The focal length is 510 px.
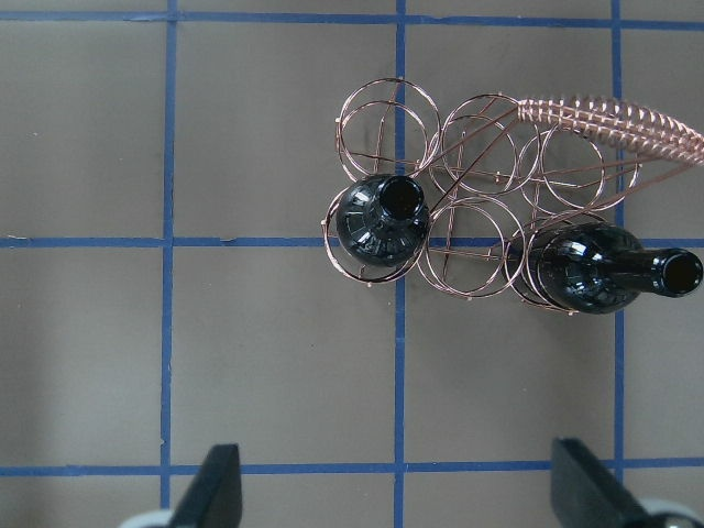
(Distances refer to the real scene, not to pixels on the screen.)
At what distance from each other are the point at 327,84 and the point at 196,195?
0.594ft

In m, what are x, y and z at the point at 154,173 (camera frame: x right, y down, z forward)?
(-0.213, -0.092, 0.531)

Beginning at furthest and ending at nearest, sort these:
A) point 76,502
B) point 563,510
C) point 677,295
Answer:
point 76,502
point 677,295
point 563,510

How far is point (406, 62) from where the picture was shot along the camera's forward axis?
0.54 metres

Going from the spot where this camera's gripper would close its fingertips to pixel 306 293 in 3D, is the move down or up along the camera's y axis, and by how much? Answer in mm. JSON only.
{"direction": "up", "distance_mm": 26}

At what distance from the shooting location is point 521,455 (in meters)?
0.54

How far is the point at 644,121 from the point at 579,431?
0.42 meters

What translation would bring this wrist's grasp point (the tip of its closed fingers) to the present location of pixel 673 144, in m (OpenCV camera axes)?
(0.131, -0.112, 0.067)

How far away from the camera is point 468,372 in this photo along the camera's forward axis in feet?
1.77

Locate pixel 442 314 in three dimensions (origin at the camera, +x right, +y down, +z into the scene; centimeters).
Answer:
(8.9, 5.6, 54.0)

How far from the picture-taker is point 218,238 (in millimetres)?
533

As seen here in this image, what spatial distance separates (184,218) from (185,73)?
0.501 feet

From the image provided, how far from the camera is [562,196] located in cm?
54.5

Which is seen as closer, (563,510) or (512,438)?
(563,510)

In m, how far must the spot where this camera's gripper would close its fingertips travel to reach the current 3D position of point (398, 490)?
0.42

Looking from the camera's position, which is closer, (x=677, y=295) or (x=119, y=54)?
(x=677, y=295)

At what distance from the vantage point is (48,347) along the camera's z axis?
525 mm

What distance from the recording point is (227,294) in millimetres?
532

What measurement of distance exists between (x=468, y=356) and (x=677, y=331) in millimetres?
230

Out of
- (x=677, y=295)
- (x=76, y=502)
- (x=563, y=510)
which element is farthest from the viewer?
(x=76, y=502)

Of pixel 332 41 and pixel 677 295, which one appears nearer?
pixel 677 295

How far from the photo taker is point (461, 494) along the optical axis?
21.20 inches

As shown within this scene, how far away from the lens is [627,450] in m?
0.55

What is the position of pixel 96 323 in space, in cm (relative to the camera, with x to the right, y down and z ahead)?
(-27.2, 6.6, 52.7)

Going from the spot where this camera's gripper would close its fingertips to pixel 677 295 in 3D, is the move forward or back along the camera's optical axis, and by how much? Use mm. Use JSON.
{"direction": "forward", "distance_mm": 135}

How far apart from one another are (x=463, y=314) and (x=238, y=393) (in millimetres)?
251

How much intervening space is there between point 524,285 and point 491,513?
250mm
